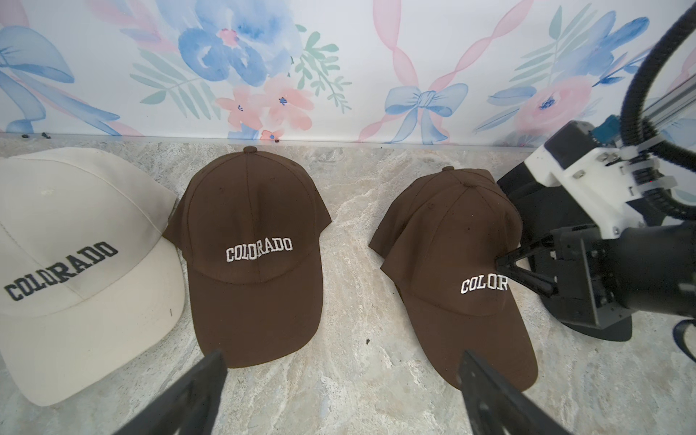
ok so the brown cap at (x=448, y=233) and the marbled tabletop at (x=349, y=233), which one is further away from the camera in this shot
the marbled tabletop
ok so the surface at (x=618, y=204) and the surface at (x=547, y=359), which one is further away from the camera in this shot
the surface at (x=547, y=359)
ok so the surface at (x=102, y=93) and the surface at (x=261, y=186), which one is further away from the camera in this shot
the surface at (x=102, y=93)
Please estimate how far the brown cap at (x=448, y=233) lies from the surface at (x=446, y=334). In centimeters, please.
about 12.0 cm
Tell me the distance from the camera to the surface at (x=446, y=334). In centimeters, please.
about 30.4 cm
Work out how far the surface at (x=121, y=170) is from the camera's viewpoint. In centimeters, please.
about 27.1 cm
